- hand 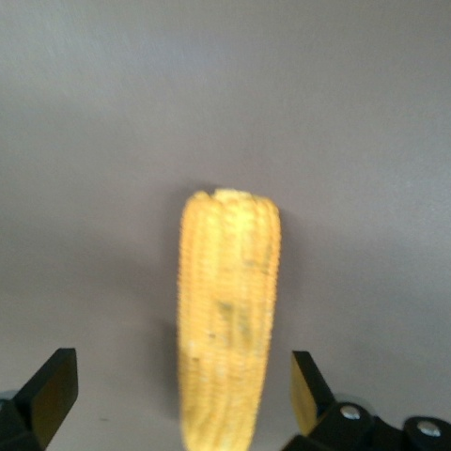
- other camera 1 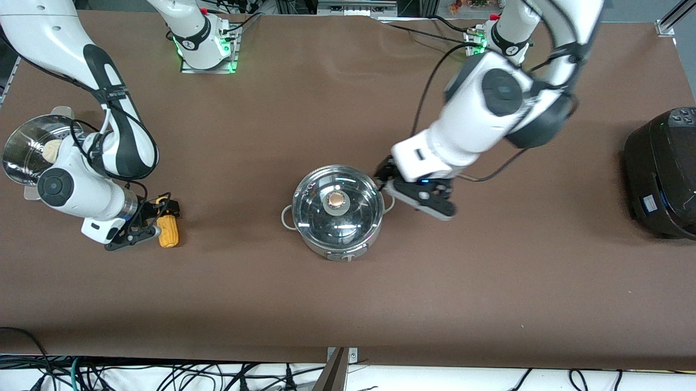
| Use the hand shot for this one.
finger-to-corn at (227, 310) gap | 2.9 centimeters |
